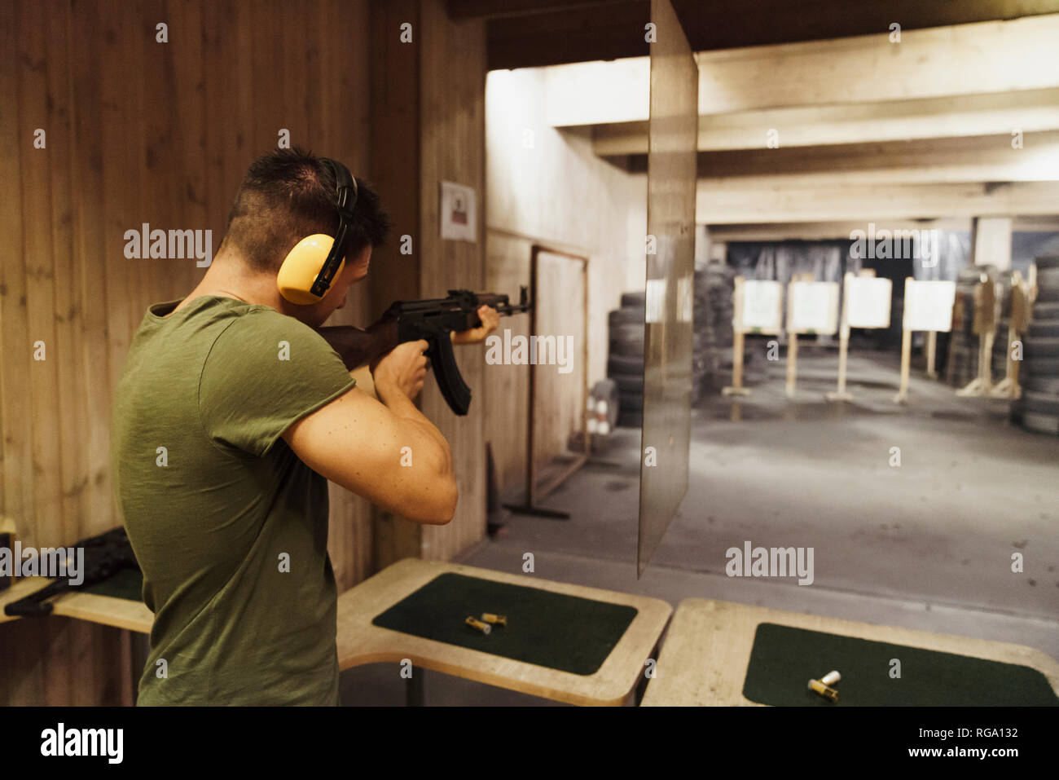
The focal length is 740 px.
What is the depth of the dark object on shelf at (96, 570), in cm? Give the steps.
Edge pixels: (6, 608), (130, 544)
Actual size ≈ 37.1 cm
Size in pixels = √((130 - 6)² + (608 - 544)²) = 140 px
Distance from the camera = focal length × actual size / size in pixels = 740 × 37.1 / 140 = 196.1 cm
